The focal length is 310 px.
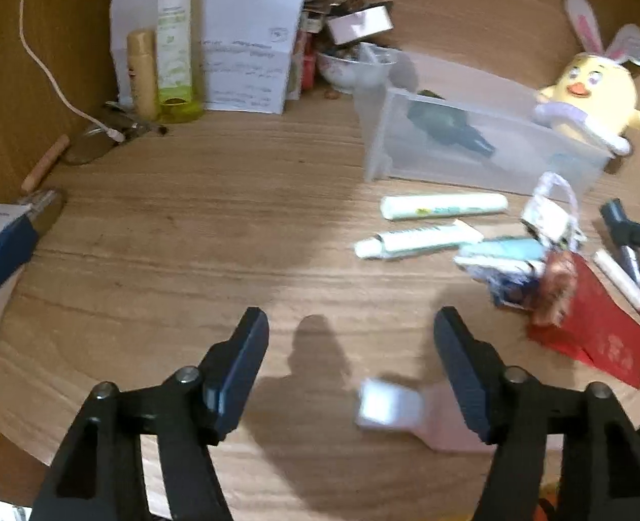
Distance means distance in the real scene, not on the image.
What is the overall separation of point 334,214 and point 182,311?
0.116 metres

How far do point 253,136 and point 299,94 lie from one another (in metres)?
0.112

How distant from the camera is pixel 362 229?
20.3 cm

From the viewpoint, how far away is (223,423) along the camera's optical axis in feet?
0.232

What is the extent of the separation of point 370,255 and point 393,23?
0.372 meters

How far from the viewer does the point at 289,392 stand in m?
0.133

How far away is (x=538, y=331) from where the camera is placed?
14.4 cm

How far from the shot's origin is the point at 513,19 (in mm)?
300

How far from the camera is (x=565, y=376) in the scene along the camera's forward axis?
135 millimetres

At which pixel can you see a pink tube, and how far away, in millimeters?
(403, 413), 128 millimeters

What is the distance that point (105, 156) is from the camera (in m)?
0.238

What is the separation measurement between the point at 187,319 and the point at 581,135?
0.501 m

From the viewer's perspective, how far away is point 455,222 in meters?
0.208

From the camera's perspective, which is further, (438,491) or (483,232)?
(483,232)

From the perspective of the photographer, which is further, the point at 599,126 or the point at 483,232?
the point at 599,126

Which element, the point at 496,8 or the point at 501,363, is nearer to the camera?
the point at 501,363

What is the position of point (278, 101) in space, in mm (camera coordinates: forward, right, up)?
(294, -46, 164)

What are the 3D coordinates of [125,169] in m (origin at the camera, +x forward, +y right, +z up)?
(0.226, -0.173, 0.074)
